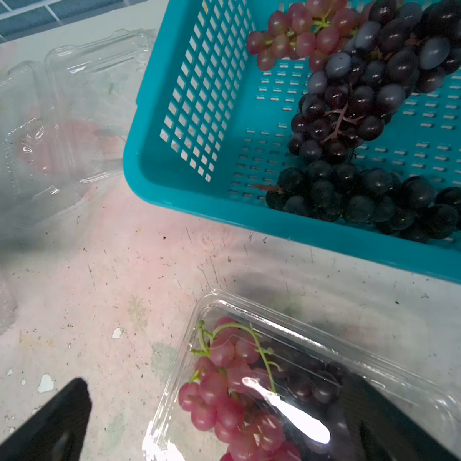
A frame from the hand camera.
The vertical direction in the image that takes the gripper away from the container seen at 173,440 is up.
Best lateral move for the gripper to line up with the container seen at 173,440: left.
